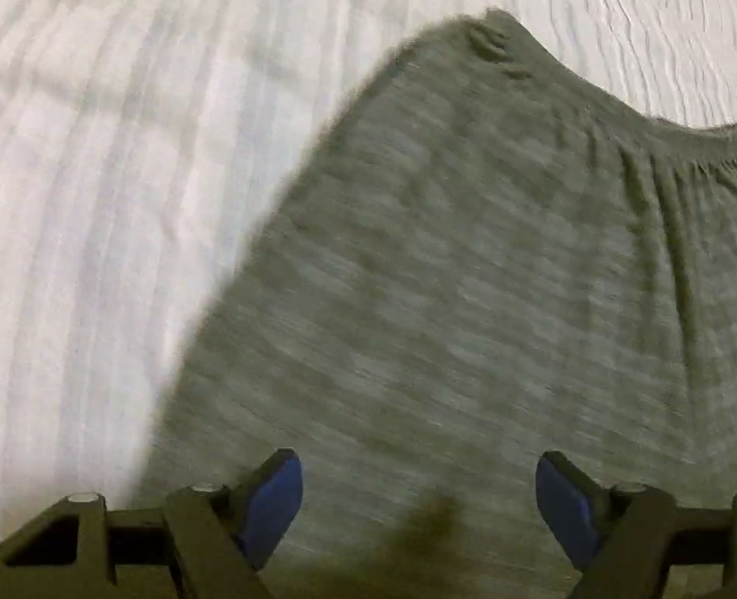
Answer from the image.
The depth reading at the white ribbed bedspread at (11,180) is 7.3 in.
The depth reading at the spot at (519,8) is 12.7 in.
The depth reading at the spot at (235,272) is 8.2 in.
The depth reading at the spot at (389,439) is 7.7 in.
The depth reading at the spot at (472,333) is 8.8 in.
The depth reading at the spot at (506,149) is 10.3 in.
